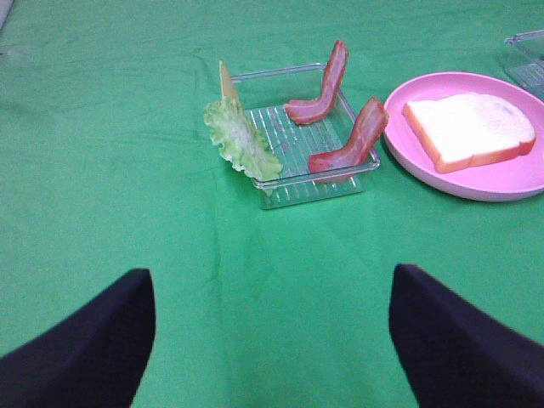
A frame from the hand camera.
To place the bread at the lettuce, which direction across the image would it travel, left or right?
Left.
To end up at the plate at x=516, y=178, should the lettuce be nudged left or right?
Right.
